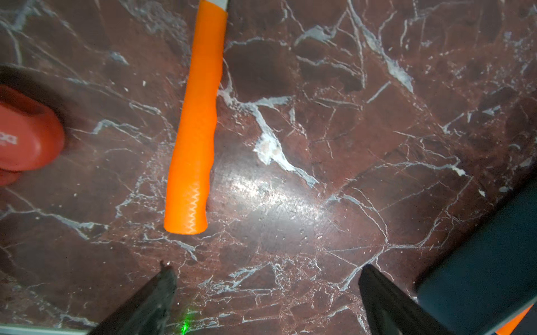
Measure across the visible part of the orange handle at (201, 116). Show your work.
Actual span ≈ 2.2 cm
Edge pixels: (181, 114), (216, 118)
Span in pixels = √((216 - 181)² + (118 - 114)²) = 35 px
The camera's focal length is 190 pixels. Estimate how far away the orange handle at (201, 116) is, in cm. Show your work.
Depth = focal length × actual span / span in pixels = 190 × 2.2 / 35 = 11.9 cm
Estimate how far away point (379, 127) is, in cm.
15.9
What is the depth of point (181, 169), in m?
0.130
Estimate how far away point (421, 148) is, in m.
0.174
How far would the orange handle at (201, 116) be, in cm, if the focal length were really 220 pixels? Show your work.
Depth = focal length × actual span / span in pixels = 220 × 2.2 / 35 = 13.8 cm
